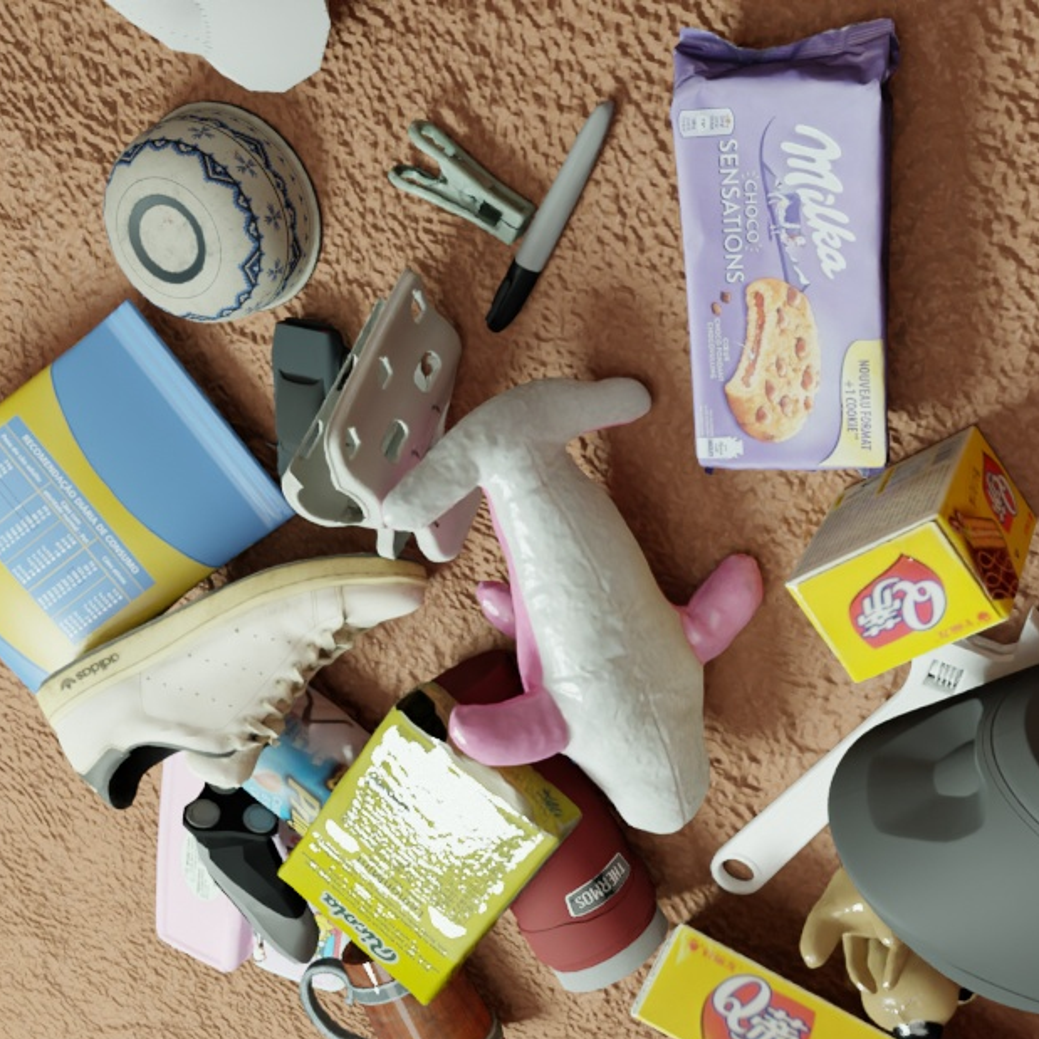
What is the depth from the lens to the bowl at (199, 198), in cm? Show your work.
Opposite edges: (211, 101), (211, 323)
True size across the view ≈ 11.8 cm
Apparent size = 323 − 101 = 222 px
Focal length ≈ 1540 px
Distance from the camera = focal length × true size / apparent size = 1540 × 11.8 / 222 = 81.9 cm
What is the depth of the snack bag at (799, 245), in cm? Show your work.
Opposite edges: (791, 43), (791, 471)
True size across the view ≈ 19.7 cm
Apparent size = 471 − 43 = 428 px
Distance from the camera = focal length × true size / apparent size = 1540 × 19.7 / 428 = 70.9 cm
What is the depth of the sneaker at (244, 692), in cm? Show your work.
Opposite edges: (66, 759), (427, 579)
True size across the view ≈ 23.3 cm
Apparent size = √((427 − 66)² + (759 − 579)²) = 403 px
Distance from the camera = focal length × true size / apparent size = 1540 × 23.3 / 403 = 89.0 cm
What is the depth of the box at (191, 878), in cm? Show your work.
Opposite edges: (174, 756), (297, 980)
True size across the view ≈ 17.8 cm
Apparent size = √((297 − 174)² + (980 − 756)²) = 256 px
Distance from the camera = focal length × true size / apparent size = 1540 × 17.8 / 256 = 107.1 cm
